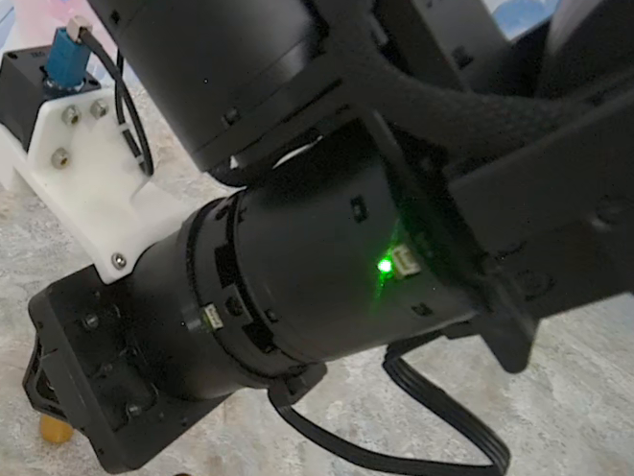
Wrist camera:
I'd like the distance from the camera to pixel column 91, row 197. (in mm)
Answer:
Around 231 millimeters
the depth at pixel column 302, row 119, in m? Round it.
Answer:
Around 0.17 meters
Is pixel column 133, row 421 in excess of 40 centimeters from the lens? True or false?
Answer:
False
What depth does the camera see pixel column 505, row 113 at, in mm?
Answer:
Around 142 millimeters
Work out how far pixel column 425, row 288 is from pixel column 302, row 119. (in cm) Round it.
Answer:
Around 5 centimeters
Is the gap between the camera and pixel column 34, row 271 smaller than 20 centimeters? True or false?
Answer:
False
